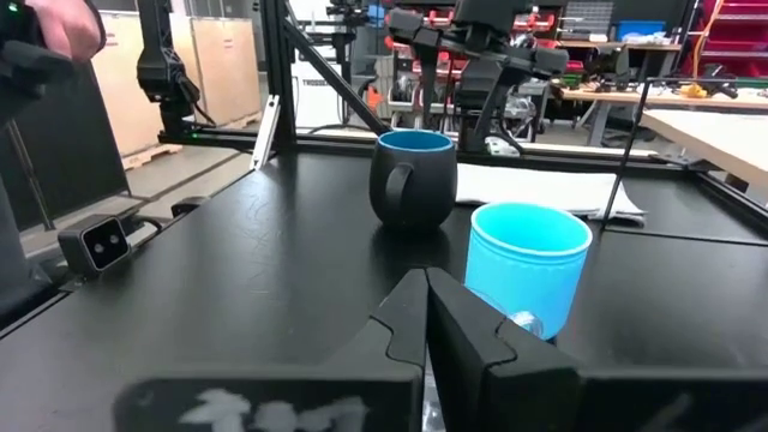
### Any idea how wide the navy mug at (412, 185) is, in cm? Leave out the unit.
9.8

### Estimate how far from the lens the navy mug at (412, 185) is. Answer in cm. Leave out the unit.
41.5

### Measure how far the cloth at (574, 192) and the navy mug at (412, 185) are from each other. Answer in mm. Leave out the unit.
294

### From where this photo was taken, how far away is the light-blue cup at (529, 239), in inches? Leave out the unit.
13.0

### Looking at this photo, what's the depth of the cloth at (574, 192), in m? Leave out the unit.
0.570

